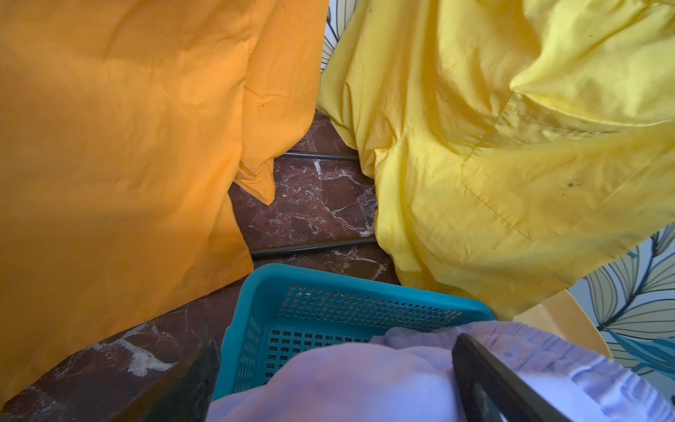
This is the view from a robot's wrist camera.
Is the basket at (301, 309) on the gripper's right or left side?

left

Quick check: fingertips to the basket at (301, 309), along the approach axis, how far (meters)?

0.158 meters

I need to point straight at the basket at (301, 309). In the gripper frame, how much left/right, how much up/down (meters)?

0.047 meters to the left, then 0.161 meters down

